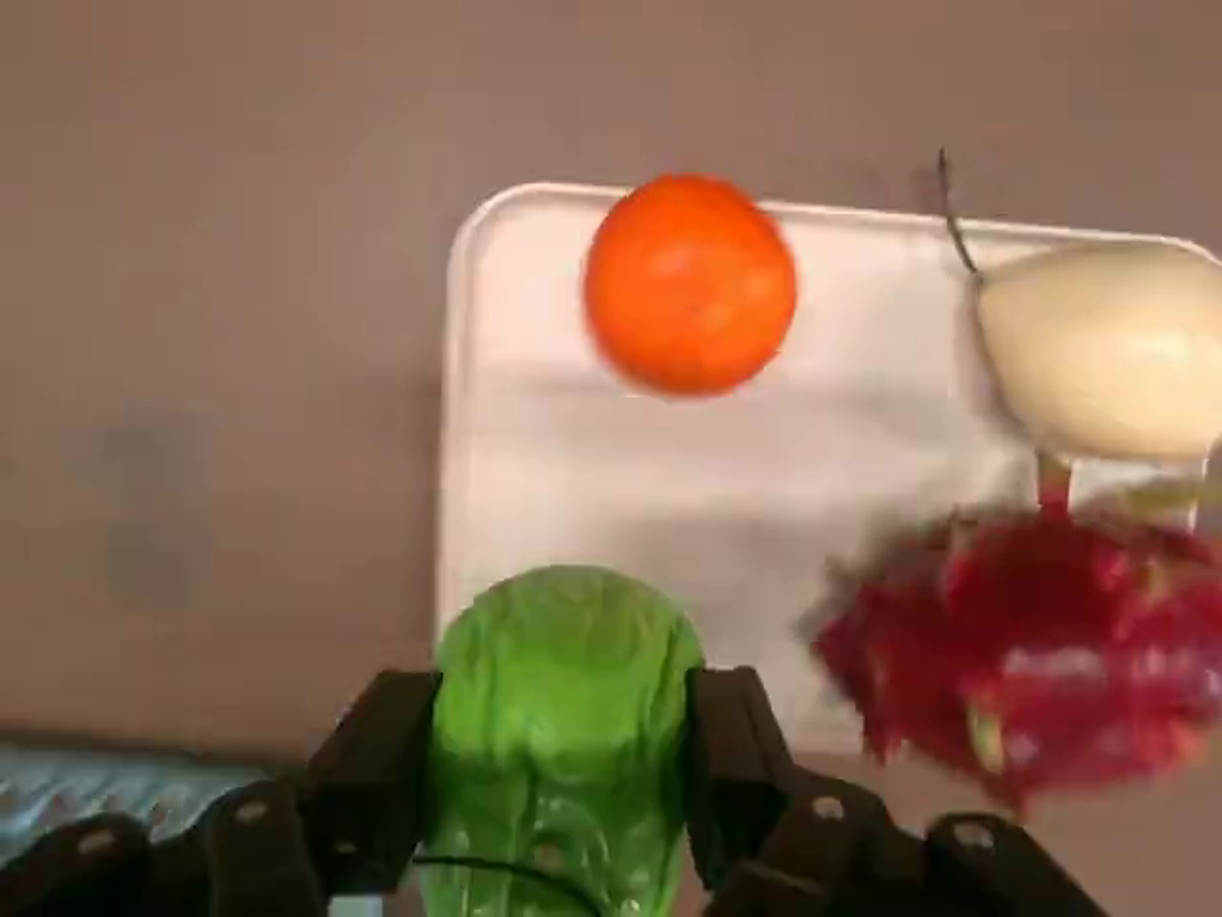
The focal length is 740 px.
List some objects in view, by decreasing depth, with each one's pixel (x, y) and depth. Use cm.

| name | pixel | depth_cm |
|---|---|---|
| white tray | [871, 417] | 30.2 |
| white pear | [1114, 348] | 24.0 |
| red dragon fruit | [1051, 646] | 23.2 |
| orange fruit | [690, 289] | 22.3 |

